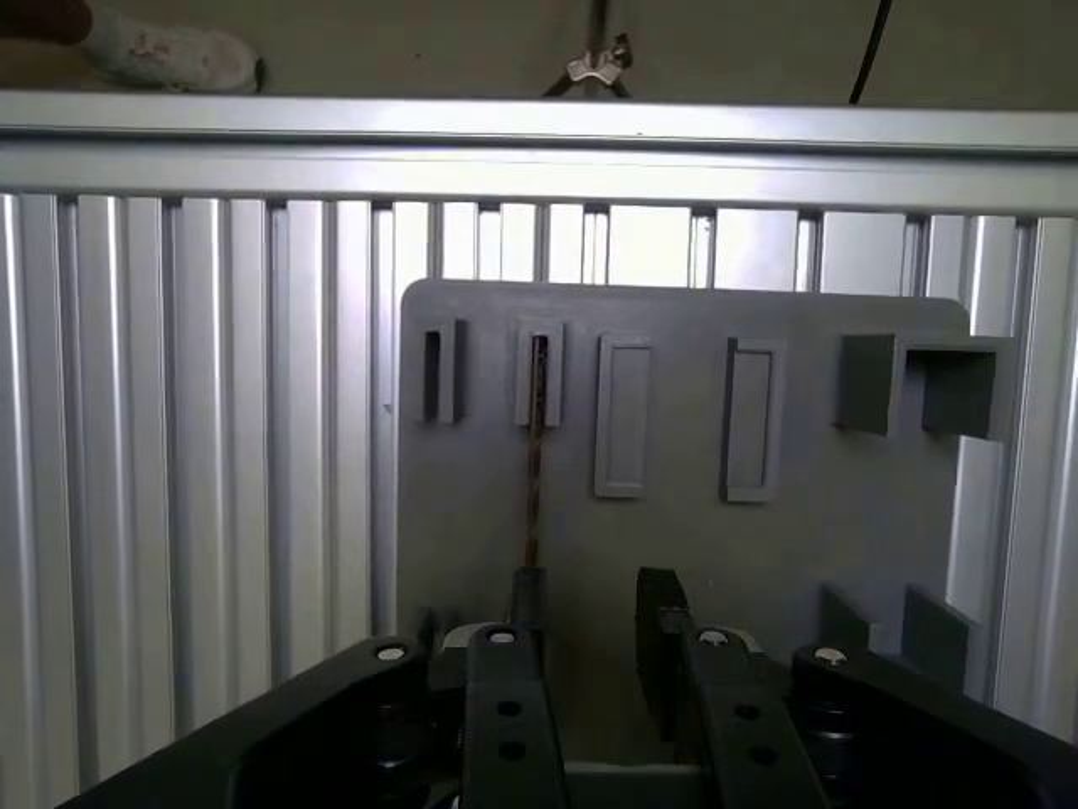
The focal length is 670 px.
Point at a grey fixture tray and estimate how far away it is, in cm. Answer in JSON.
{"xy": [750, 442], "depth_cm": 23.6}
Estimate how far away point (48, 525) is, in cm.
25.9
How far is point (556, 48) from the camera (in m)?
0.972
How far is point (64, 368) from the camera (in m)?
0.254
